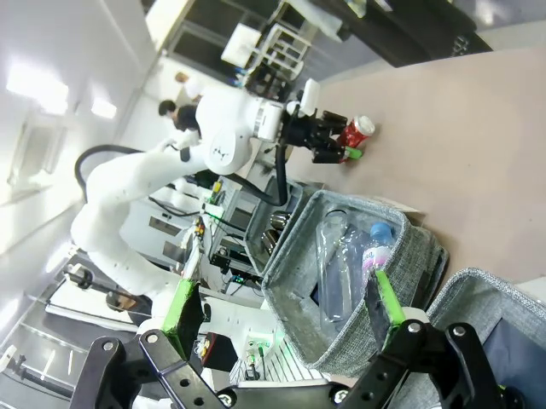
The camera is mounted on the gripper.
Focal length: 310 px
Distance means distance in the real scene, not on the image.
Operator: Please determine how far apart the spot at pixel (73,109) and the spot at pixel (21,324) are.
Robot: roughly 2.72 m
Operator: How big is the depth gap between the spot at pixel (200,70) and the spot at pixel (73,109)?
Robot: roughly 1.96 m
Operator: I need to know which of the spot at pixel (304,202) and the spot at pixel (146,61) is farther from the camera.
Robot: the spot at pixel (146,61)
